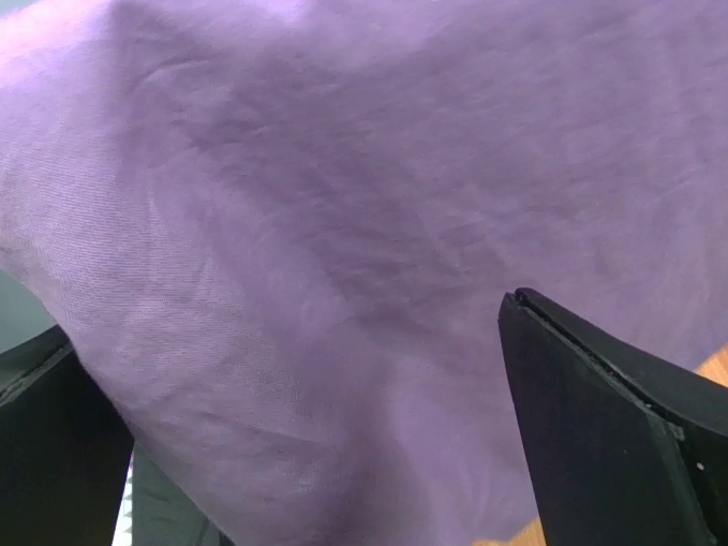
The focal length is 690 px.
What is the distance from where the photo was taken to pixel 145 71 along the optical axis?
0.325 feet

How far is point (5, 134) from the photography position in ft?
0.302

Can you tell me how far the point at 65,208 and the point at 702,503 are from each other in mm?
87

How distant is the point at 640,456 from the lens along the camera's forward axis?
8.7 centimetres

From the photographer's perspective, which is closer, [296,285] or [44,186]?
[44,186]

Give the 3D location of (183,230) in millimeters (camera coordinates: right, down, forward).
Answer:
(-28, -7, 107)

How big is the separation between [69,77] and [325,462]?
77 millimetres

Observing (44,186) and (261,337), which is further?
(261,337)

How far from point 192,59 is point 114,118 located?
0.015 meters

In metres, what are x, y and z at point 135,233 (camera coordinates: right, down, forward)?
(-0.034, -0.006, 0.102)

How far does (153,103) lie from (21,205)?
0.079 feet

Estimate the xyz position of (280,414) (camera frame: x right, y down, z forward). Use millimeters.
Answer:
(-14, 24, 119)

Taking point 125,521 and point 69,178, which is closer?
point 69,178

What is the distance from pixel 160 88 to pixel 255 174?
0.022 meters

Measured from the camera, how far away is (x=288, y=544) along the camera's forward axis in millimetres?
128

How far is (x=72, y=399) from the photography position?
0.349 ft

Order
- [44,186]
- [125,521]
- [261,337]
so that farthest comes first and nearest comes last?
[125,521]
[261,337]
[44,186]

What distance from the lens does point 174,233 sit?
0.105 metres

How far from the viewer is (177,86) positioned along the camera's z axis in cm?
10.3

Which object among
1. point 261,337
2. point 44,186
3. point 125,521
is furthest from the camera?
point 125,521

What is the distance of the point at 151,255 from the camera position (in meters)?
0.103

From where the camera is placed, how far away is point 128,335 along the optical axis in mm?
106
